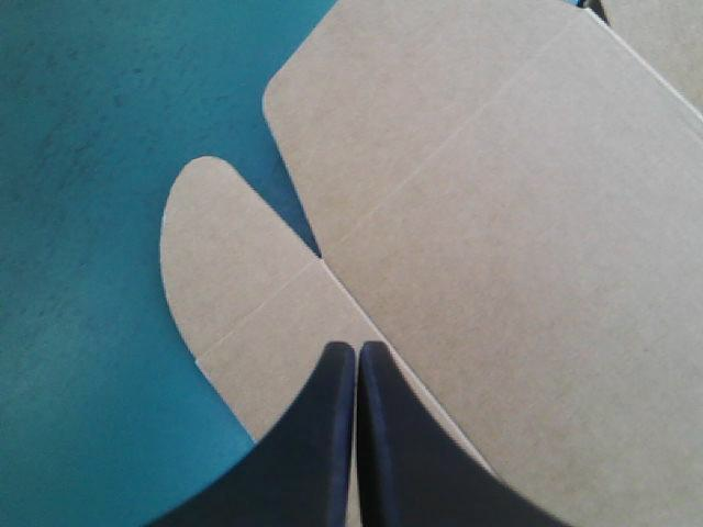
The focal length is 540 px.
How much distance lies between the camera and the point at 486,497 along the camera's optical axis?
6.6 cm

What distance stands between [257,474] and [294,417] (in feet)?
0.06

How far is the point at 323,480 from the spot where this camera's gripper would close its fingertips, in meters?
0.05

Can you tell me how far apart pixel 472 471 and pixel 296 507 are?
0.03m

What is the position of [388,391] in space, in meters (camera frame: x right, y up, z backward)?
(0.007, -0.027, -0.095)

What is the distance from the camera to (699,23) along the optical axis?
1.100 ft

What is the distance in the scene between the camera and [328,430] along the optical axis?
0.08 m

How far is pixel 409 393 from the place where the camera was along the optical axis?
0.10m

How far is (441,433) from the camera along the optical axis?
0.08 metres

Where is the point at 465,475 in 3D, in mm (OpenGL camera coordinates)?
(15, -31, -71)

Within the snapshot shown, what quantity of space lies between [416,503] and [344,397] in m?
0.03

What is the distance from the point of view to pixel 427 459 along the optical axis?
75 mm

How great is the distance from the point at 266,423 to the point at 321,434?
0.23m

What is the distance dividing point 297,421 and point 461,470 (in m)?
0.03

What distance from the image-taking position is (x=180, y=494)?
30.4 centimetres

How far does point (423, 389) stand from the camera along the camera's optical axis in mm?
274

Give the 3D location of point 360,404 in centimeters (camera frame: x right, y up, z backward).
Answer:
(0.2, -3.0, -9.9)

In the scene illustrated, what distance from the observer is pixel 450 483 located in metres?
0.07
